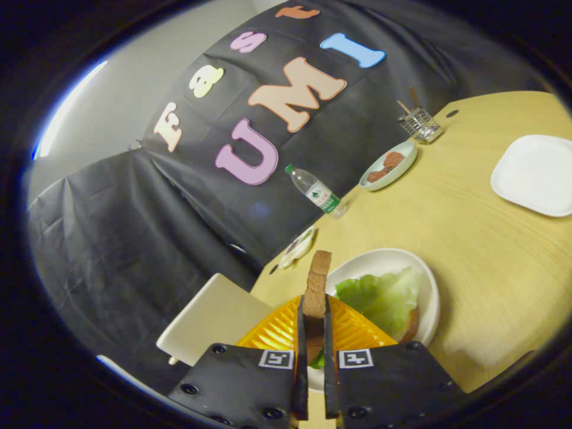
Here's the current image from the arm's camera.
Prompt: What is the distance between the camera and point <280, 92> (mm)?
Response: 738 millimetres

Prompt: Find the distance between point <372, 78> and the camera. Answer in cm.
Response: 58.3 centimetres

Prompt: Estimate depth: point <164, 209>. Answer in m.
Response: 0.969 metres

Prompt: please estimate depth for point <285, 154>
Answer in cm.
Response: 87.2 centimetres

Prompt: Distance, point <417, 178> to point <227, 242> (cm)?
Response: 100.2 centimetres

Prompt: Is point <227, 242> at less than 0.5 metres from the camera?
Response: nope

